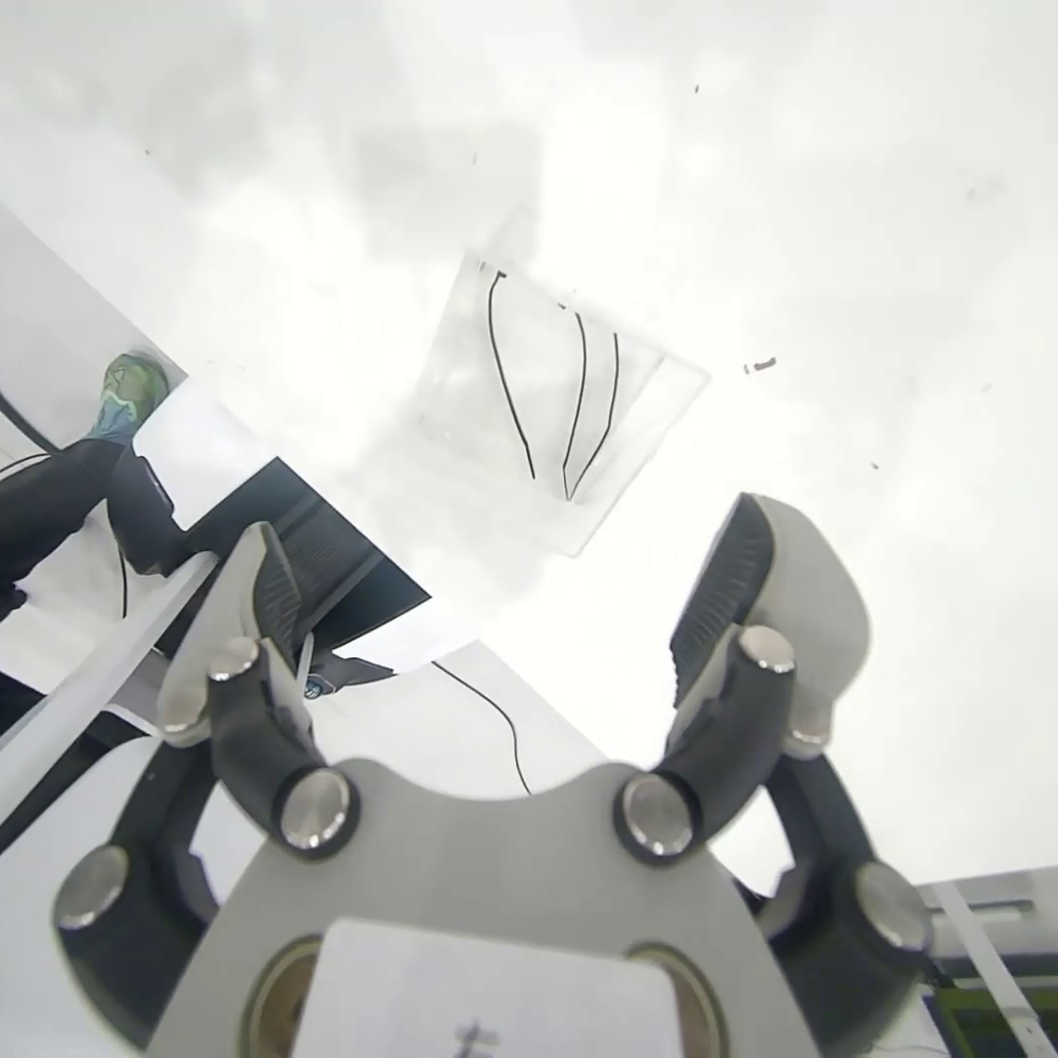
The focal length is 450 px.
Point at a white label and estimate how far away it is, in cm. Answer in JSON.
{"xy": [392, 990], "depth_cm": 4.5}
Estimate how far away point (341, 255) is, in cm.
18.3
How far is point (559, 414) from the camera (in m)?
0.208
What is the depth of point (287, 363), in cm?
20.8
